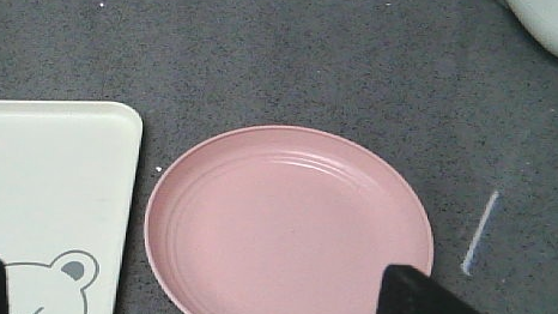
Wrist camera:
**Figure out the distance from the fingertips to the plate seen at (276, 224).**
approx. 33.1 cm

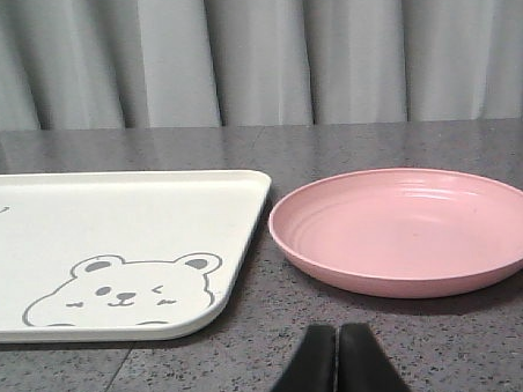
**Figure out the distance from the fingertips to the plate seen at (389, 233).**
approx. 32.2 cm

